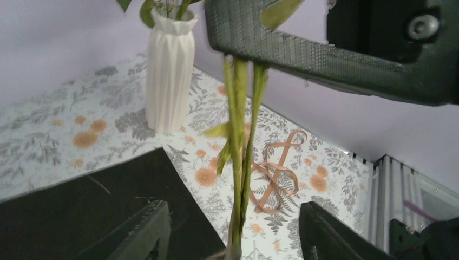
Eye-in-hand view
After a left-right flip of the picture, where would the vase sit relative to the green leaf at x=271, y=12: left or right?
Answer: Right
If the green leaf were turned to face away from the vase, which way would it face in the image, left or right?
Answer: Right
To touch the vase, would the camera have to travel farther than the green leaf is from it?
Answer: Yes
